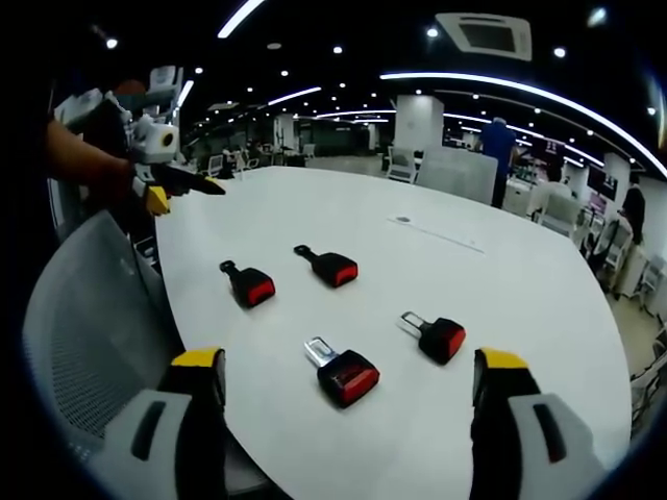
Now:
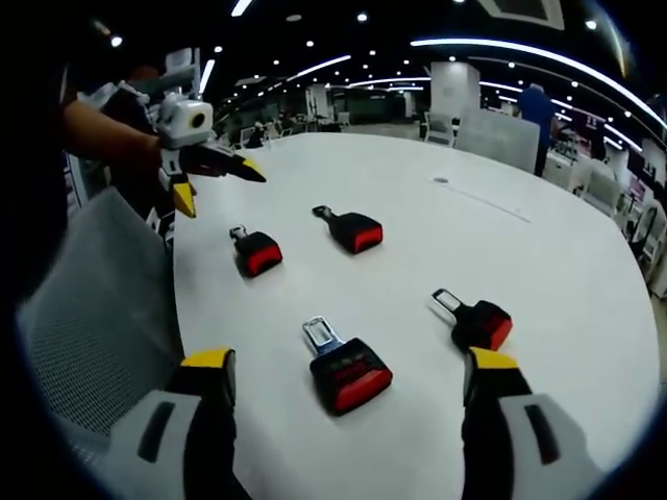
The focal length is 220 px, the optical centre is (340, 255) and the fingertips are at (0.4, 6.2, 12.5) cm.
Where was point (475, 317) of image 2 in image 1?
[436, 330]
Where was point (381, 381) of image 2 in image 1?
[373, 378]
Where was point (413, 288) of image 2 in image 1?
[385, 312]
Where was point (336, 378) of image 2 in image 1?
[340, 377]
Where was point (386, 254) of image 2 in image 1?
[361, 287]
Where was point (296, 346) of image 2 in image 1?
[300, 361]
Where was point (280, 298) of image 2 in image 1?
[278, 324]
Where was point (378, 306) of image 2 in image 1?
[360, 327]
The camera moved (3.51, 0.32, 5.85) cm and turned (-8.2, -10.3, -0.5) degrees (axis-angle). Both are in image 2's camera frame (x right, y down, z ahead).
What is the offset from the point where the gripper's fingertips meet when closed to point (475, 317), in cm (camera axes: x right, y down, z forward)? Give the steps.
In image 1: (436, 330)
Lens distortion: too large to triangulate
Estimated depth ≈ 15.7 cm
Right of the camera ≈ 11.6 cm
Down from the camera ≈ 5.3 cm
Offset = (right, down, depth) - fingertips = (11.6, 5.3, 15.7) - (0.4, 6.2, 12.5) = (11.2, -0.9, 3.2) cm
Would the fingertips close on that exact spot? no
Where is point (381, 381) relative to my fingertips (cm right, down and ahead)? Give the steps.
In image 1: (373, 378)
Lens distortion: too large to triangulate
Estimated depth ≈ 13.4 cm
Right of the camera ≈ 2.9 cm
Down from the camera ≈ 8.9 cm
Offset = (right, down, depth) - fingertips = (2.9, 8.9, 13.4) - (0.4, 6.2, 12.5) = (2.5, 2.7, 0.9) cm
Would the fingertips close on that exact spot? no
